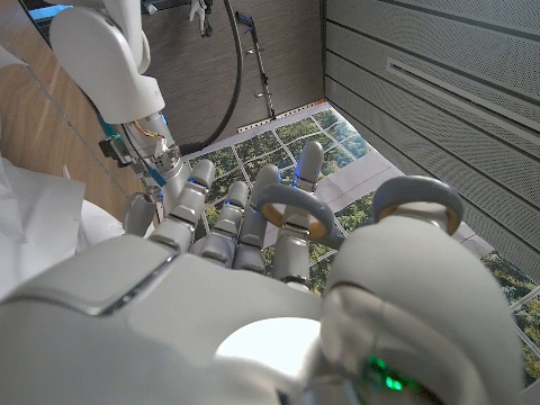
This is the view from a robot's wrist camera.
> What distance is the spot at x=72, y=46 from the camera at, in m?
0.274 m
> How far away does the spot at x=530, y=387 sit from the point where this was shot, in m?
0.465 m
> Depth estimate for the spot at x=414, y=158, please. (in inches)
66.3 in
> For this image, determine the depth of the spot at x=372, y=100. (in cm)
187.3 cm
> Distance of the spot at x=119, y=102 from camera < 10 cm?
No
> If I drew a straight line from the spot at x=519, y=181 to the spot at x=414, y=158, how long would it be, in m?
0.622 m
